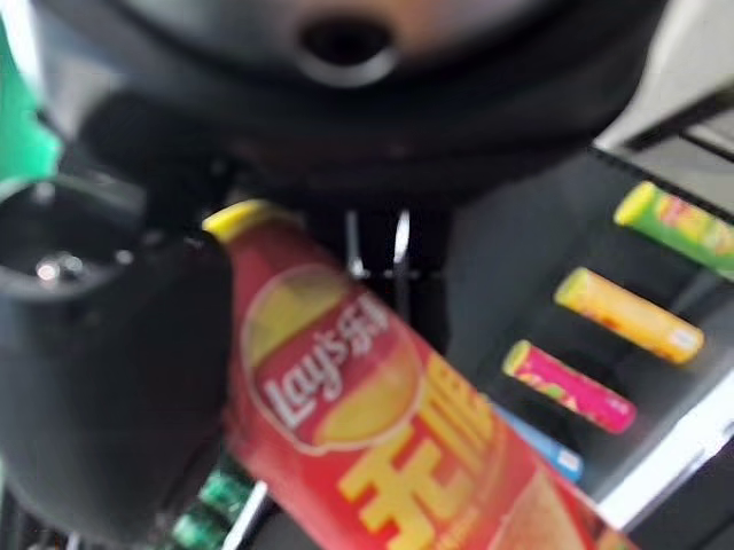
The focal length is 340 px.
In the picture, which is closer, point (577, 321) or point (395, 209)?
point (395, 209)

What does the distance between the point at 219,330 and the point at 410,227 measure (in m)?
0.062

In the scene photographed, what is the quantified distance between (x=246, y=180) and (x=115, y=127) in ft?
0.068

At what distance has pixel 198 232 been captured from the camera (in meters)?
0.062

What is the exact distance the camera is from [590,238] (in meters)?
0.639

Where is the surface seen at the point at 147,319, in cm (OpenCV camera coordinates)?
(-3.6, 0.5, 5.7)

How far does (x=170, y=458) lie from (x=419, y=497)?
0.165 ft

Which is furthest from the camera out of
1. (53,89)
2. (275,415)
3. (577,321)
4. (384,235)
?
(577,321)

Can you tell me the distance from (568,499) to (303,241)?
9.2cm

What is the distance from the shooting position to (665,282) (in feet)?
1.990

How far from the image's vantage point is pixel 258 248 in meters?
0.078

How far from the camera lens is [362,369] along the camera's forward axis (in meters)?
0.078

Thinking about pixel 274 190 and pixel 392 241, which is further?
pixel 392 241

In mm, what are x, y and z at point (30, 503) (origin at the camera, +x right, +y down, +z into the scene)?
(-60, 39, 60)

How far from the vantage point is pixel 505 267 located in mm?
697

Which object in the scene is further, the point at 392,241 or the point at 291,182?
the point at 392,241

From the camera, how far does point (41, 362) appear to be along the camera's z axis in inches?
2.01

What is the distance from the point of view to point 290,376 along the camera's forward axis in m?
0.073

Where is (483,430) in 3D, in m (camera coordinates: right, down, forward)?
(0.028, 0.034, 0.083)

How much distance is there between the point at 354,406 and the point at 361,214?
0.053 metres

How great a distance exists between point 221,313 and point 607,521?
0.108m

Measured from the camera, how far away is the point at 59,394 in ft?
0.175

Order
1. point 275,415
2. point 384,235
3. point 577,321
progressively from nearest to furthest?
point 275,415 < point 384,235 < point 577,321
